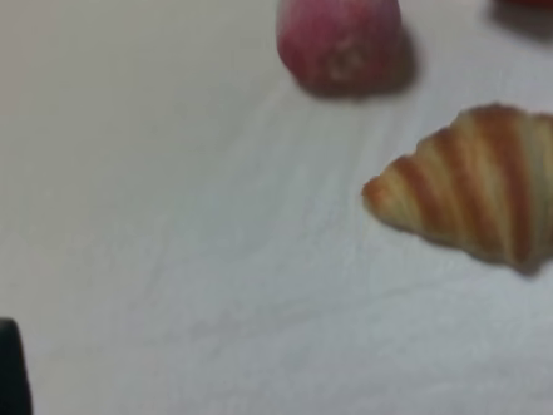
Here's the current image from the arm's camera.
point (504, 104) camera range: 42 centimetres
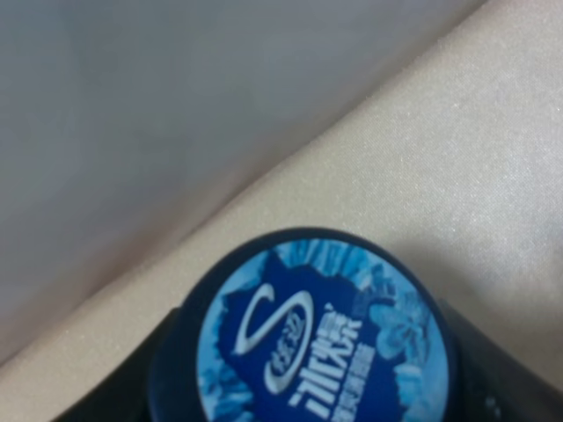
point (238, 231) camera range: 20 centimetres
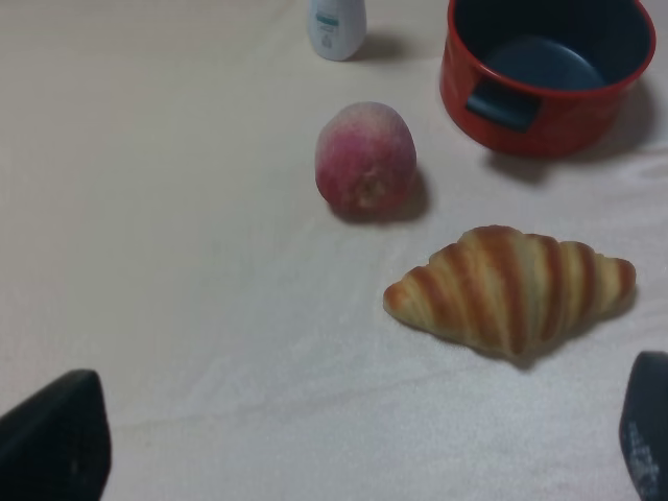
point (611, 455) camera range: 36 centimetres
